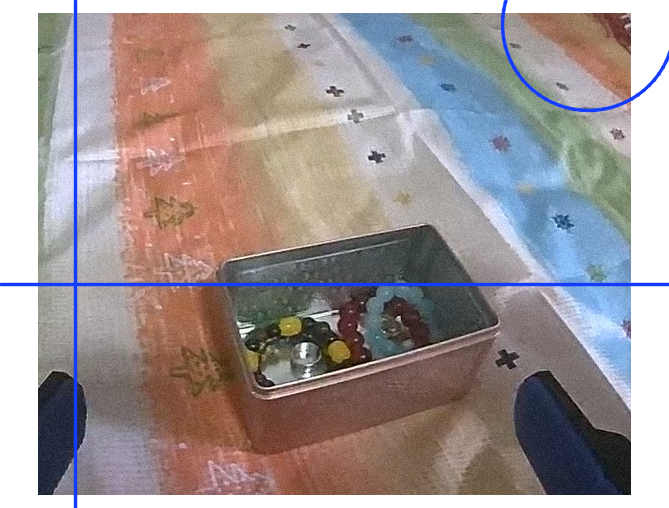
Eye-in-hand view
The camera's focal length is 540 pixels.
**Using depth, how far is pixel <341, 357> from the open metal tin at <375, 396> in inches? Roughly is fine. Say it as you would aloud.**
Two inches

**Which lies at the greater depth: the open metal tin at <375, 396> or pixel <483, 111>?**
Pixel <483, 111>

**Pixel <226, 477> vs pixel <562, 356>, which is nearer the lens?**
Pixel <226, 477>

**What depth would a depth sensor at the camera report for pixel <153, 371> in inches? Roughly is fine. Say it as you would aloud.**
Twelve inches

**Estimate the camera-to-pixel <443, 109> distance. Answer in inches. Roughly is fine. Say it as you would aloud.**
Twenty-two inches

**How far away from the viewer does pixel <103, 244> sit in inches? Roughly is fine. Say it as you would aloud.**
Fifteen inches

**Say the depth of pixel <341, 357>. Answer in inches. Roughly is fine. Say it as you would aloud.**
Thirteen inches

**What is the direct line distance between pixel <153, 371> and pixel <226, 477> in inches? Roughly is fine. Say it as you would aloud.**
Three inches

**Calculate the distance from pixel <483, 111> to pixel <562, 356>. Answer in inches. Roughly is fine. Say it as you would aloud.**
Thirteen inches

